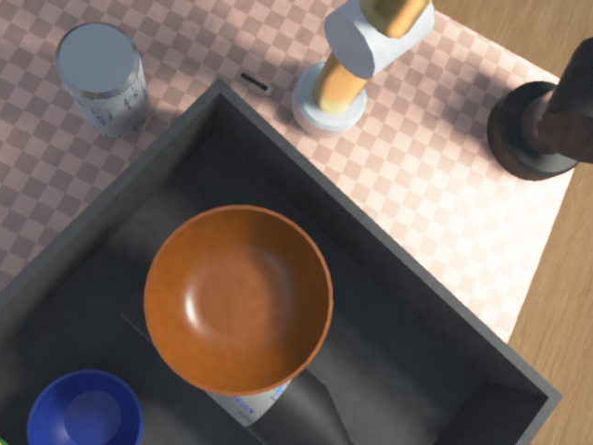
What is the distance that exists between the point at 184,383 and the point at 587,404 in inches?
51.38

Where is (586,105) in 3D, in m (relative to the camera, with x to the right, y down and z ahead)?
(0.253, -0.102, 0.501)

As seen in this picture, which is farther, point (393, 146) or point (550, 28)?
point (550, 28)

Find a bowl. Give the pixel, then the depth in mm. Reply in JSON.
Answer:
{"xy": [238, 300], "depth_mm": 494}

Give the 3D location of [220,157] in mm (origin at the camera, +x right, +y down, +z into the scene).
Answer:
(-79, -67, 588)

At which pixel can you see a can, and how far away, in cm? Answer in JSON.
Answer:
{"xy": [105, 78], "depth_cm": 45.9}

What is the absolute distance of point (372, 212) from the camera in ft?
2.01

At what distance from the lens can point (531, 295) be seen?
4.905ft

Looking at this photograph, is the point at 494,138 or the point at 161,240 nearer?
the point at 161,240

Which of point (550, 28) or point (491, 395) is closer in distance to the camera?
point (491, 395)

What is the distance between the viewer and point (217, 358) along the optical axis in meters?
0.47

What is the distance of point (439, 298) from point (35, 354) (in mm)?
373

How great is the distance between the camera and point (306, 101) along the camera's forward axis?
57.8cm

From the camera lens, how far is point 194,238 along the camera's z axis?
47.2 cm

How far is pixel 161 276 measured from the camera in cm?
45.7

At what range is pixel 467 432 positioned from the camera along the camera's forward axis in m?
0.55

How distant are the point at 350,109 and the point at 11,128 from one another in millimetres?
336

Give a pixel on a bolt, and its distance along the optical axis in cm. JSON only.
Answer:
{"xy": [258, 83], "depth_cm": 60.1}

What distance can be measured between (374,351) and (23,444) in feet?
1.13

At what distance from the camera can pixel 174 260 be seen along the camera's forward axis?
1.531 feet
